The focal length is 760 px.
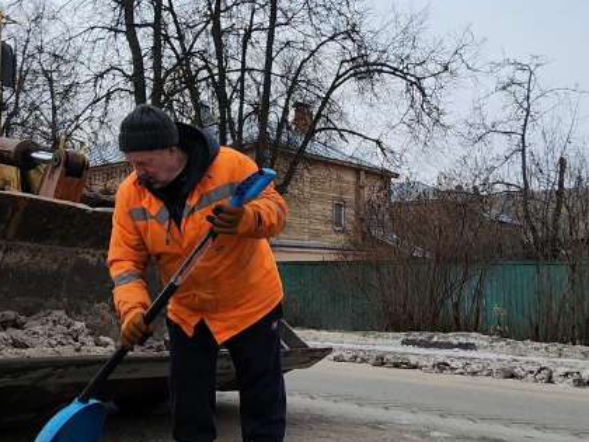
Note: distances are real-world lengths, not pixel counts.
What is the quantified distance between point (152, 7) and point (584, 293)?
11.5 metres

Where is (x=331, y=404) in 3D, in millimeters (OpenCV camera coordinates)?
(282, 1413, 5784)

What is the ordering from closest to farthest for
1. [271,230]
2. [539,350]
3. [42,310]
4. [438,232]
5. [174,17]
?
[271,230]
[42,310]
[539,350]
[438,232]
[174,17]

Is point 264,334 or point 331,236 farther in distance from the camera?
point 331,236

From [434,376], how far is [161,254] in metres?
5.92

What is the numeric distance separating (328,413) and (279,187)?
14.3 meters

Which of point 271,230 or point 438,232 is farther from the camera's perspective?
point 438,232

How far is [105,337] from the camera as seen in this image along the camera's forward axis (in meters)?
4.40

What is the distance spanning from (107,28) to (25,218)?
14.7 meters

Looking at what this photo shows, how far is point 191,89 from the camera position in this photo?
1830 centimetres

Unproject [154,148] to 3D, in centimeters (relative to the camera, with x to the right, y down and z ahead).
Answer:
(-54, -28, 291)

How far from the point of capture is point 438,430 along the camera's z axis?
4.91 m

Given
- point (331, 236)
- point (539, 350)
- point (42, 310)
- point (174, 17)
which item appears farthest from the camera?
point (331, 236)

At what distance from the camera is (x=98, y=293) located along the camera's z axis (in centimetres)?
484

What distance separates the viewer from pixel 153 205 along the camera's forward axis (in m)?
3.13

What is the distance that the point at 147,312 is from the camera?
116 inches

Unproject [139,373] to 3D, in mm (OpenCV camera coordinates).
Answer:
(-801, 790, 3797)

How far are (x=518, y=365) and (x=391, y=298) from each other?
6806 millimetres

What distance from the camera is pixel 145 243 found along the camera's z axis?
325cm

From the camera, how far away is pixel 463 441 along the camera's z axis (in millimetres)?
4552

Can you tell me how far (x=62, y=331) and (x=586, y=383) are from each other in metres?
5.55

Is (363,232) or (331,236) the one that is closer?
(363,232)

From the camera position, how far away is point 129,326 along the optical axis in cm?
299
